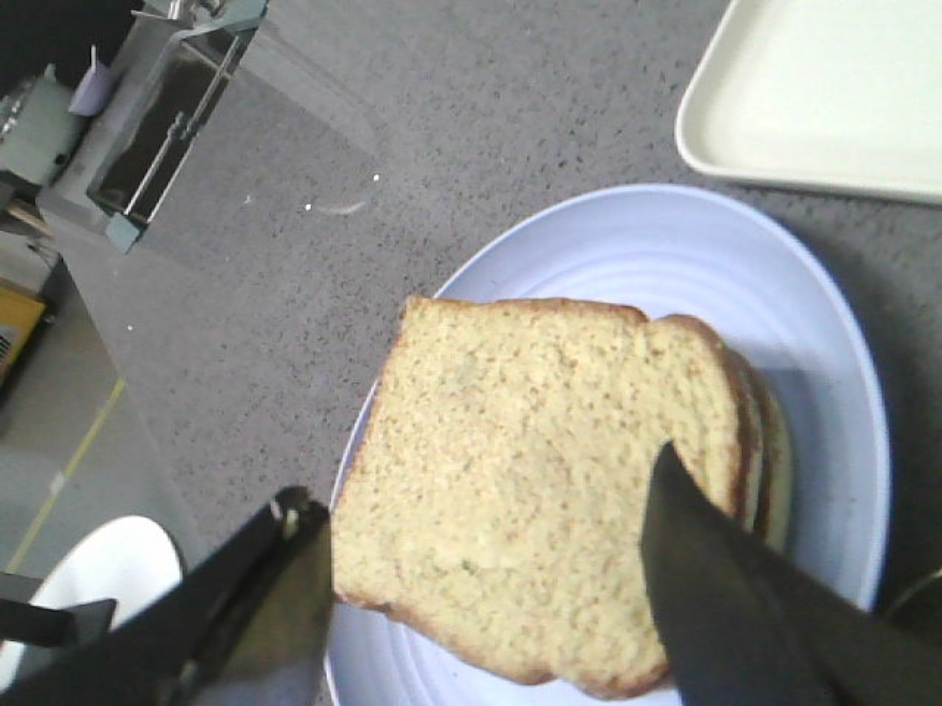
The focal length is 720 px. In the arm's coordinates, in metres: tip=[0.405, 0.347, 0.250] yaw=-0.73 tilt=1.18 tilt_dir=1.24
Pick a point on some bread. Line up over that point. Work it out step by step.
Bread: at (489, 514)
Where the gripper would land: (815, 671)
Offset right in the image ≈ -0.062 m
Offset up in the image ≈ 0.045 m
Image right, in the arm's axes = (cos(yaw), sin(yaw)) = (cos(-0.73), sin(-0.73)) = (0.745, -0.667)
Image up, in the arm's axes = (-sin(yaw), cos(yaw)) = (0.667, 0.745)
Move = offset right * image right + offset up * image up = -0.062 * (0.745, -0.667) + 0.045 * (0.667, 0.745) = (-0.016, 0.075) m
New position = tip + move = (0.405, 0.347) + (-0.016, 0.075) = (0.389, 0.422) m
Distance to move = sqrt((-0.016)^2 + 0.075^2) = 0.077 m
Lined up already (within 0.02 m)? 0.077 >= 0.02, so no
